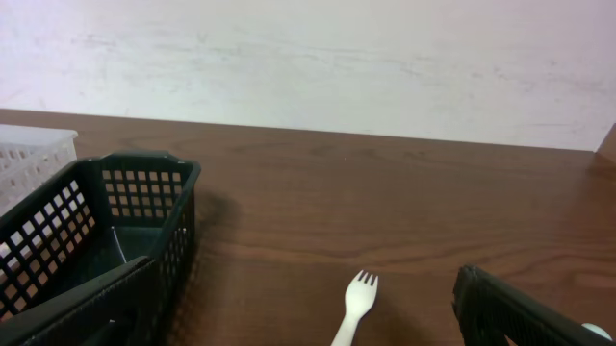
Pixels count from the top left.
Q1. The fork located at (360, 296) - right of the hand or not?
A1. yes

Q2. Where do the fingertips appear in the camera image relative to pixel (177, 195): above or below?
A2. below

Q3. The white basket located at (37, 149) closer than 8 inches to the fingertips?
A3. no

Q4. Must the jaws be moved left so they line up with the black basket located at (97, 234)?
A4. yes

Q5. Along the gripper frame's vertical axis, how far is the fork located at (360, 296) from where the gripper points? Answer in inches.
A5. down: 6.0 inches

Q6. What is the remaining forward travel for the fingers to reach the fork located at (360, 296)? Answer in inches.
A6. ~5.6 inches

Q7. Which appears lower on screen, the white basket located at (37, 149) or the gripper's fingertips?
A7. the gripper's fingertips

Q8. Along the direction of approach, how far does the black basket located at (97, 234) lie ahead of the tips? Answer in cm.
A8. ~19.8 centimetres

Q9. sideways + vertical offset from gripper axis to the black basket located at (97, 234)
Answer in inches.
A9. left: 8.7 inches; down: 5.0 inches

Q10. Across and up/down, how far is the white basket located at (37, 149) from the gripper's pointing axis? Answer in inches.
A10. left: 12.4 inches; down: 2.2 inches

